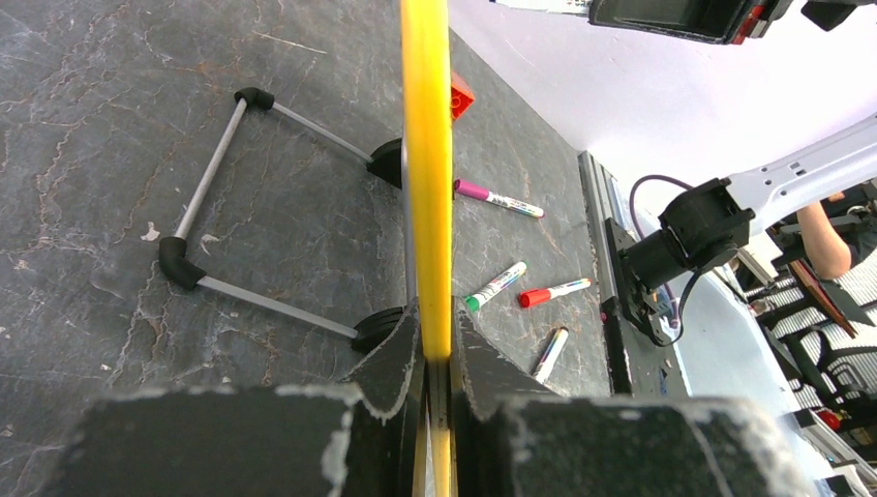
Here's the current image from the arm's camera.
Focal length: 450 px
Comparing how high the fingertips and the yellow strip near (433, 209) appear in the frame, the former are lower.
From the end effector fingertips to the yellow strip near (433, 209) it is 0.08 m.
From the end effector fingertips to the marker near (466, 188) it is 0.27 m.
